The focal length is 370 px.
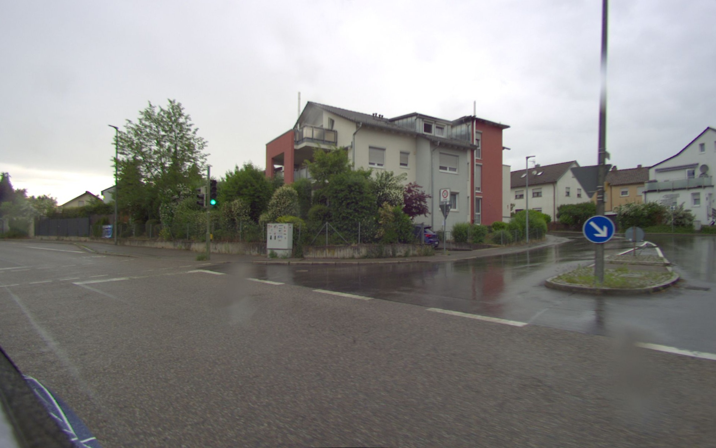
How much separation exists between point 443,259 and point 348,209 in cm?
485

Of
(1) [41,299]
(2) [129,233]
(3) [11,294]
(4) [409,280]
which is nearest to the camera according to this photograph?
(1) [41,299]

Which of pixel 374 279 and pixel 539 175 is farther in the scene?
pixel 539 175

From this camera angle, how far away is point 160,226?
23674 mm

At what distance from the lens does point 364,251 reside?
16.4 metres

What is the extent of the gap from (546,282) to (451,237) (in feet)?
53.4

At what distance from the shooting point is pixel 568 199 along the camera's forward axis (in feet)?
174

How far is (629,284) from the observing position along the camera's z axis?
7.56 m

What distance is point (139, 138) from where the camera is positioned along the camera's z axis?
2694 centimetres

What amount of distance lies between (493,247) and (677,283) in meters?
15.3

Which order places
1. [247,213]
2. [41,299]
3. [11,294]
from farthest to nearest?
[247,213]
[11,294]
[41,299]

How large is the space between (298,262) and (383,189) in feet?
19.8

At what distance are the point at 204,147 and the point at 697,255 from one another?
46.9m

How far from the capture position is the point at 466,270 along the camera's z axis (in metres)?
24.3

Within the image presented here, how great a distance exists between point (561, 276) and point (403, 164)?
63.0 ft

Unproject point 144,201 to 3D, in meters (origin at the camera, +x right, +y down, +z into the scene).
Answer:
(-14.56, -1.47, 26.03)

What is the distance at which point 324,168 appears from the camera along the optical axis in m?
17.5

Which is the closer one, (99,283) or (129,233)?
(99,283)

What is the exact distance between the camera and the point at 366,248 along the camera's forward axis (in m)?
16.4

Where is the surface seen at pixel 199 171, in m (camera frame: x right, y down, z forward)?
(-12.15, -3.92, 29.54)

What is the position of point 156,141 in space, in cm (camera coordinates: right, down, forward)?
(-1484, -600, 2824)

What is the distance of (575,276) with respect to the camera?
8.71 meters

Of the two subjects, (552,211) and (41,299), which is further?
(552,211)
